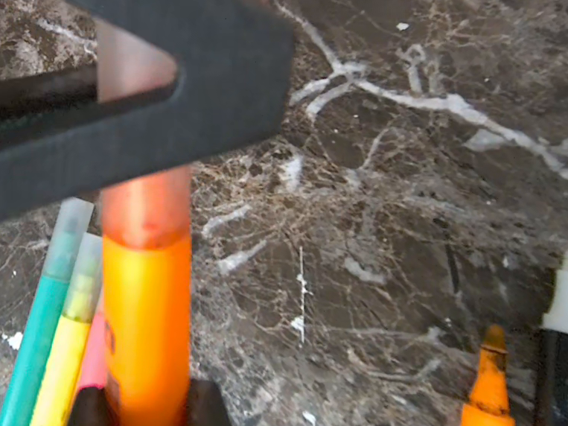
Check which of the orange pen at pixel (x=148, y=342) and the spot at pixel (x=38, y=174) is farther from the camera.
The orange pen at pixel (x=148, y=342) sits farther back.
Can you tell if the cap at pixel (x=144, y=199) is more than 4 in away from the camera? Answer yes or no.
No.
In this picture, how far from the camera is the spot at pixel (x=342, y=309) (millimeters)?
It's roughly 220 mm from the lens.
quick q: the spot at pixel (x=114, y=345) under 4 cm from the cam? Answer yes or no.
No.
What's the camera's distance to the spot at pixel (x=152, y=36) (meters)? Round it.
About 0.06 m.
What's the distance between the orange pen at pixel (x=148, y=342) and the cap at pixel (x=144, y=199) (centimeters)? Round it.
It's about 2 cm.
